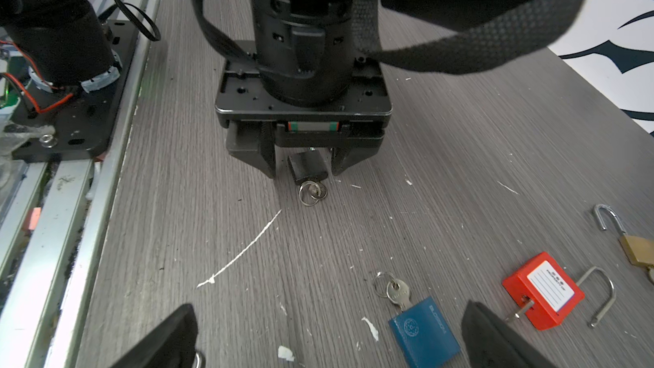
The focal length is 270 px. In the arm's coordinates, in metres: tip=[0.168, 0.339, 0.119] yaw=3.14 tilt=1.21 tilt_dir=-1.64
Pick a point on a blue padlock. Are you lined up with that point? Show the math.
Blue padlock: at (425, 336)
Where the gripper would land if lowered straight down: (300, 366)
Gap right in the image ≈ 0.082 m
Gap up in the image ≈ 0.015 m
Image right, in the arm's axes = (cos(yaw), sin(yaw)) = (cos(3.14), sin(3.14)) = (-1.000, 0.002)
Image up, in the arm's axes = (-sin(yaw), cos(yaw)) = (-0.002, -1.000)
Move = gap right × image right + gap up × image up = 0.082 × (-1.000, 0.002) + 0.015 × (-0.002, -1.000) = (-0.082, -0.015) m
Goal = tip + move = (0.168, 0.339) + (-0.082, -0.015) = (0.086, 0.324) m
Length of the move = √((-0.082)² + (-0.015)²) = 0.083 m
Lined up (within 0.02 m)? 0.083 ≥ 0.02, so no
